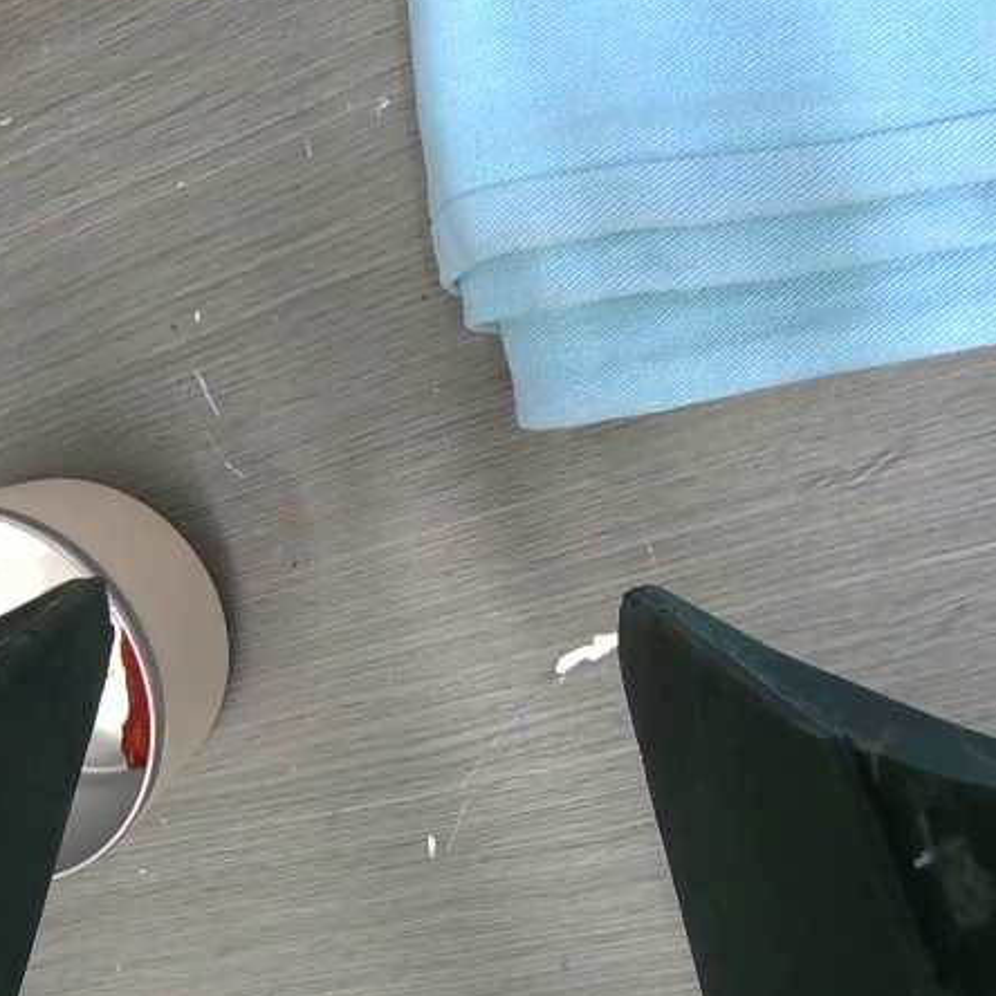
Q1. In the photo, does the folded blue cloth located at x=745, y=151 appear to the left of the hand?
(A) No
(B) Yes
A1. A

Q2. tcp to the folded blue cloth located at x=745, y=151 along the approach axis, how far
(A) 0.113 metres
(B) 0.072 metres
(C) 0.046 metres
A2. A

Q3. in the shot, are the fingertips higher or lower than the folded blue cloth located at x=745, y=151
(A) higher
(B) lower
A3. B

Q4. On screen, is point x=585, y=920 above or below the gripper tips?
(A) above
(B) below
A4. B

